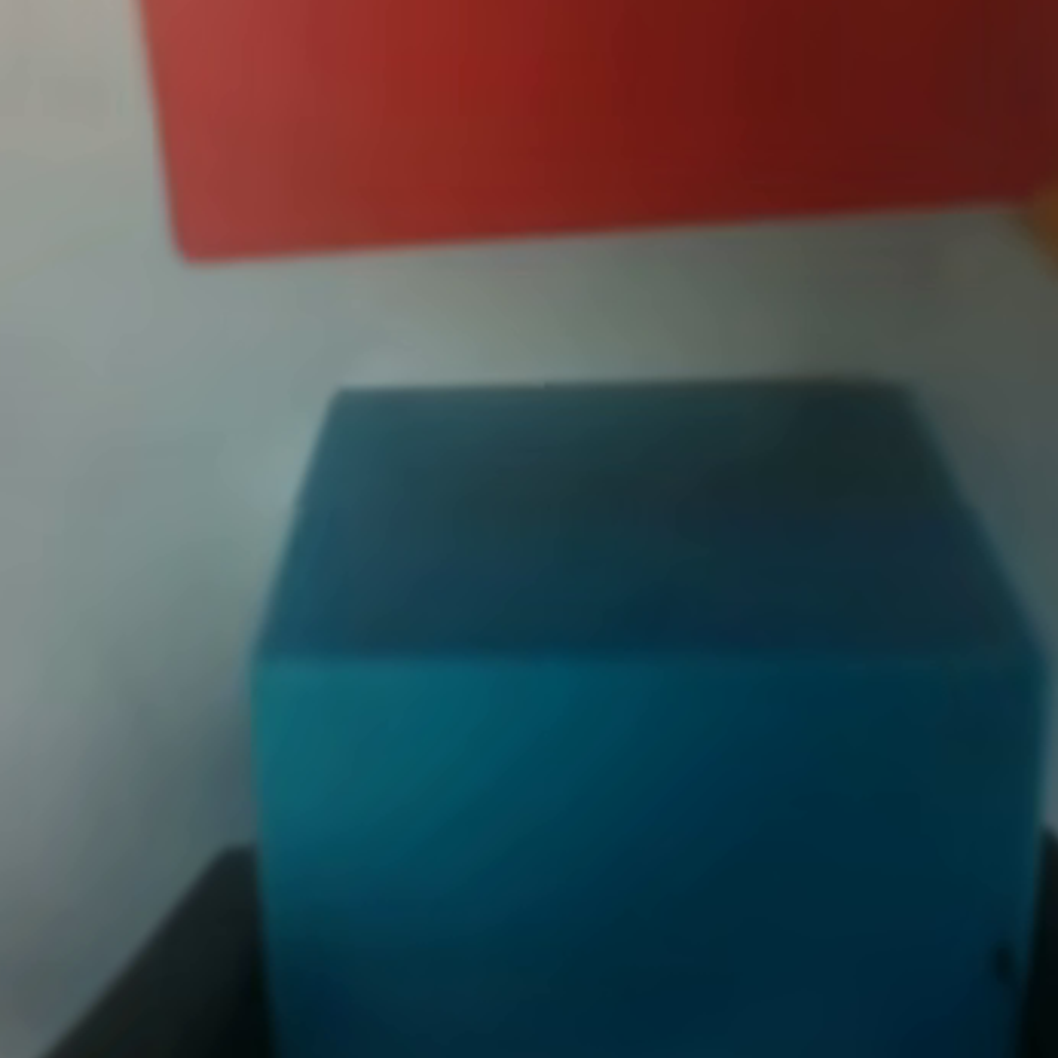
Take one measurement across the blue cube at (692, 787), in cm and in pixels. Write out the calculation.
Physical size: about 4.0 cm
Edge pixels: (255, 787), (1041, 787)
Size in pixels = 1041 - 255 = 786 px
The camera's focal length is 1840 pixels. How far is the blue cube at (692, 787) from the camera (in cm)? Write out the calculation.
Distance = focal length * physical size / size in pixels = 1840 * 4.0 / 786 = 9.4 cm
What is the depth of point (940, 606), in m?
0.096
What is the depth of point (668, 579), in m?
0.097
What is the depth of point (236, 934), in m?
0.103
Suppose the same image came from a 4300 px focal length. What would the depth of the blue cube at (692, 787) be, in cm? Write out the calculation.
Distance = focal length * physical size / size in pixels = 4300 * 4.0 / 786 = 21.9 cm
